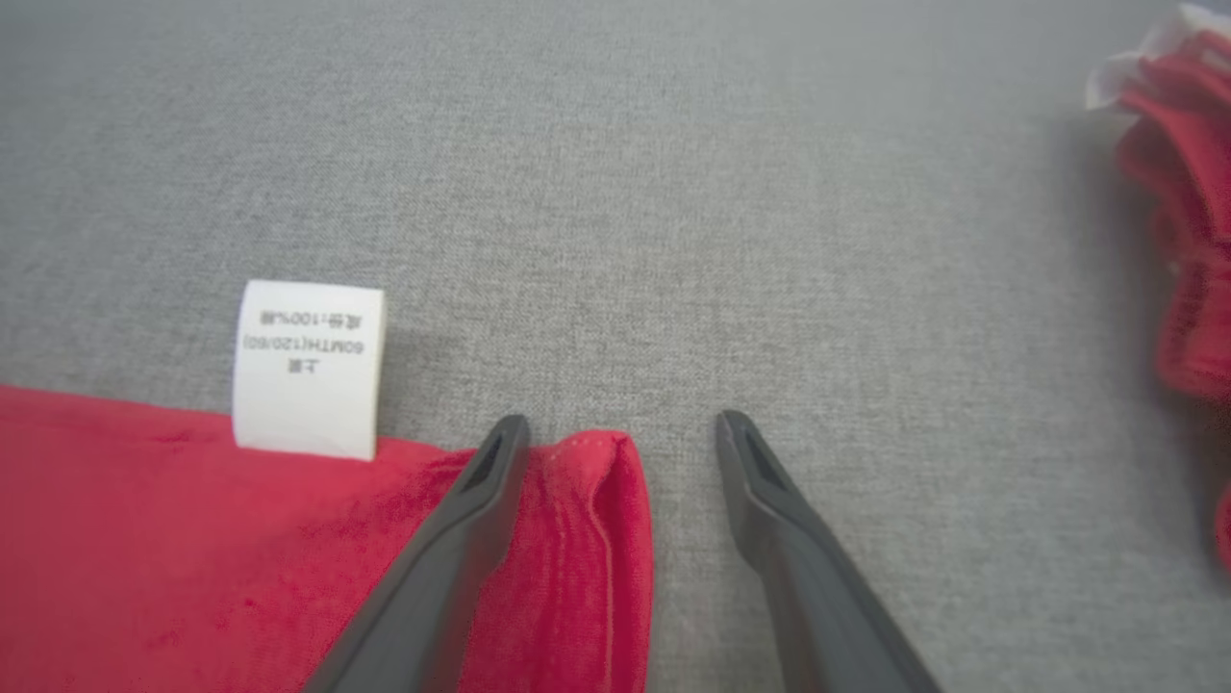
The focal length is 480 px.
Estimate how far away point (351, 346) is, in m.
0.087
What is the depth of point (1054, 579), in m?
0.085
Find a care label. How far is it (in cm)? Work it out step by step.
Location: (310, 338)
Opposite edges: (301, 452), (314, 284)
Size in the image = √((314 − 301)² + (452 − 284)²) = 169 px
Actual size ≈ 3.3 cm
Depth = focal length × actual size ÷ size in the image = 480 × 3.3 ÷ 169 = 9.4 cm
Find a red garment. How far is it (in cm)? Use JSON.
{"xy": [198, 551], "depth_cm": 8.5}
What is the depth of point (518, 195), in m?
0.129
